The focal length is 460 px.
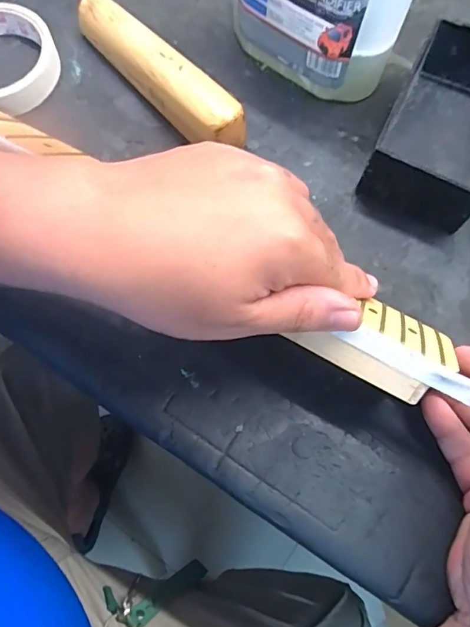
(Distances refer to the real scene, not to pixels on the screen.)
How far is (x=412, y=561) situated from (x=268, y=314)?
167 millimetres

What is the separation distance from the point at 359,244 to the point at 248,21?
0.607 ft

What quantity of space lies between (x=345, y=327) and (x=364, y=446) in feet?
0.28

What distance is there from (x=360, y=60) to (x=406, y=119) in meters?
0.06

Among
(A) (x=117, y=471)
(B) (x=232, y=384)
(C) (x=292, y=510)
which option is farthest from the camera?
(A) (x=117, y=471)

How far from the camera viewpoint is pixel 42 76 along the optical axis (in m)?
0.36

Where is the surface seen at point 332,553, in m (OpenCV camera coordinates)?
(0.056, 0.139, 0.249)

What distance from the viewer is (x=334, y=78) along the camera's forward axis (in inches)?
13.68

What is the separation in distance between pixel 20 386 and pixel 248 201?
16.09 inches

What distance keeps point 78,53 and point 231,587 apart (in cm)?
51.9

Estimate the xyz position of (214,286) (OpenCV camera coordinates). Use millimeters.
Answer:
(-9, -10, 199)

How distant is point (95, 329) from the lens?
0.30 m

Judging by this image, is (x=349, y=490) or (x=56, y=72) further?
(x=56, y=72)

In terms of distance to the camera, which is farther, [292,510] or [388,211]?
[388,211]

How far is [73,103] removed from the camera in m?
0.37

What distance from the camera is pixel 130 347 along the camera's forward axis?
29.1 cm

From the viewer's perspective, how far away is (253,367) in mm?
288

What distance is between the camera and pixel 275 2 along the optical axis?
0.33m

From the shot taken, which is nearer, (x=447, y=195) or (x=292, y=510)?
(x=292, y=510)

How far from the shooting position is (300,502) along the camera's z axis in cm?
25.6

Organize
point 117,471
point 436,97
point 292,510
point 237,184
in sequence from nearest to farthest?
point 237,184, point 292,510, point 436,97, point 117,471

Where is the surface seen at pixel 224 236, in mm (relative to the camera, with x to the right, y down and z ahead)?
(-5, -31, 199)

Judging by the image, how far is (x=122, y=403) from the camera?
0.922 feet
